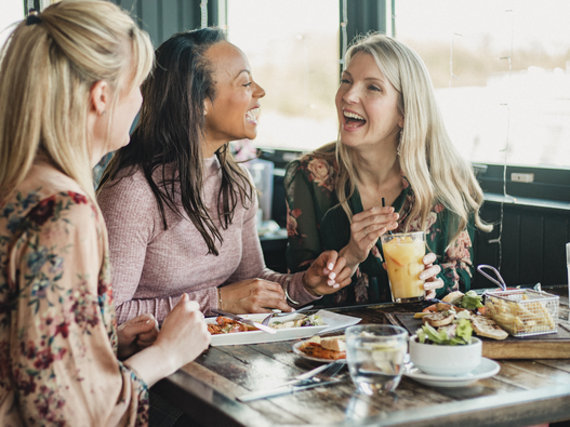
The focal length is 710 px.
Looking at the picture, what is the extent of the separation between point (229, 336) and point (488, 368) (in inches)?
21.1

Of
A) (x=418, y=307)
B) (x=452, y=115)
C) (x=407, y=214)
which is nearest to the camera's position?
(x=418, y=307)

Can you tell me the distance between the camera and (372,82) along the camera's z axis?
2386mm

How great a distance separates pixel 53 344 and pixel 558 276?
2.05 metres

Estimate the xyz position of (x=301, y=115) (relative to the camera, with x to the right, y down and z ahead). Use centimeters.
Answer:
(11, -65, 471)

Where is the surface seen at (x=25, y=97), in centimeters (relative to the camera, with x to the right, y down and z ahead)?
(-46, -20, 123)

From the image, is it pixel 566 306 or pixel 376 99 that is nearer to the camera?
pixel 566 306

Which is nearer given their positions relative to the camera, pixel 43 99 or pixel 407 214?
pixel 43 99

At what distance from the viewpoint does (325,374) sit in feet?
4.26

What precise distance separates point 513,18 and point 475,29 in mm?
212

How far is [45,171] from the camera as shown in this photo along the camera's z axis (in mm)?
1227

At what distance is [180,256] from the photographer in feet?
6.41

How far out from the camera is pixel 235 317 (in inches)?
66.6

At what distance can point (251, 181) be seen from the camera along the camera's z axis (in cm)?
227

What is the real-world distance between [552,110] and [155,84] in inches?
63.0

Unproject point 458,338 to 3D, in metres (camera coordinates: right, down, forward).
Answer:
(0.30, 0.22, 1.26)

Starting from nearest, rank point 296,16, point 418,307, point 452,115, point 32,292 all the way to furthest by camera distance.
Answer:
1. point 32,292
2. point 418,307
3. point 452,115
4. point 296,16

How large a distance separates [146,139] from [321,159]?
700 mm

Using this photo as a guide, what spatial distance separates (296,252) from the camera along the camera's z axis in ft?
7.99

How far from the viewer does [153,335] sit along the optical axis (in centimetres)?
152

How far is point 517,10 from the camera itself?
115 inches

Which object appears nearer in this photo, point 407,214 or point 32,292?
point 32,292

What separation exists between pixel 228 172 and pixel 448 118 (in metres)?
1.48
